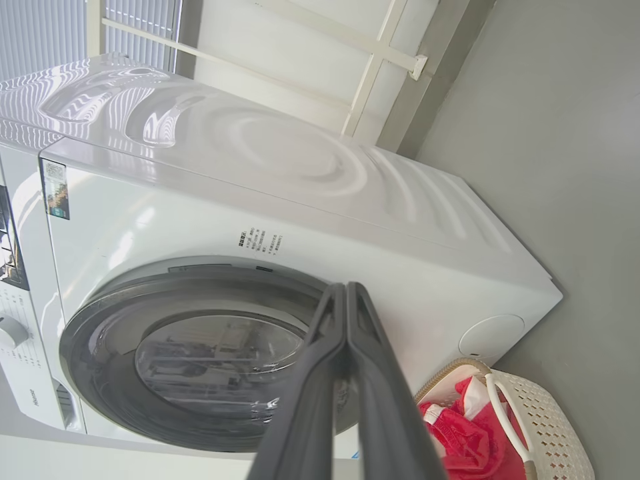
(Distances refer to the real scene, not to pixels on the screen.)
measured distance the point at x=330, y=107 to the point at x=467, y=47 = 53cm
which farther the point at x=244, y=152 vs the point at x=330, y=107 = the point at x=330, y=107
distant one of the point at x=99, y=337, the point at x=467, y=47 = the point at x=467, y=47
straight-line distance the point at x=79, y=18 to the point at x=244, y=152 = 116cm
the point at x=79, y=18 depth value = 118cm
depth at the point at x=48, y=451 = 149cm
